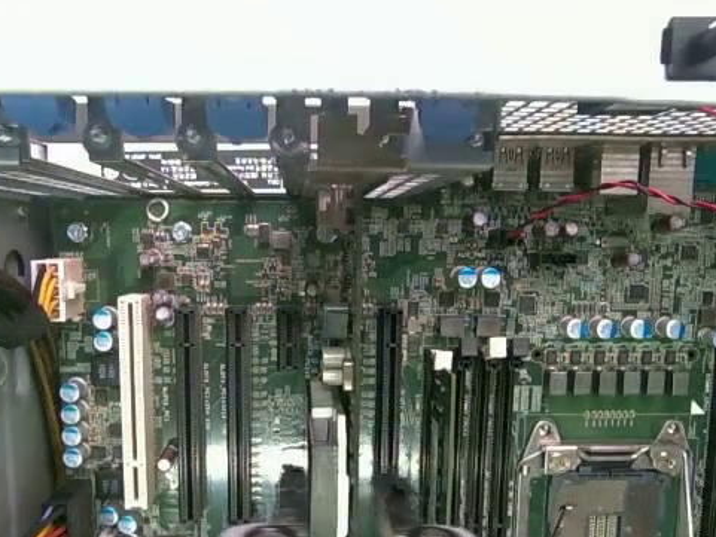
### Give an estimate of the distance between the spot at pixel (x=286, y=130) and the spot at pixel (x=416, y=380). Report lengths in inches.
About 5.6 inches, straight-line.

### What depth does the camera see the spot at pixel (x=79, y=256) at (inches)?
The camera is 9.0 inches from the spot at pixel (x=79, y=256).

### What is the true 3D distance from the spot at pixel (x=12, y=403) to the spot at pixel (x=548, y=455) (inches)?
~8.4 inches

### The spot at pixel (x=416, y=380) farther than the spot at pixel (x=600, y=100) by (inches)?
Looks like 5.9 inches.

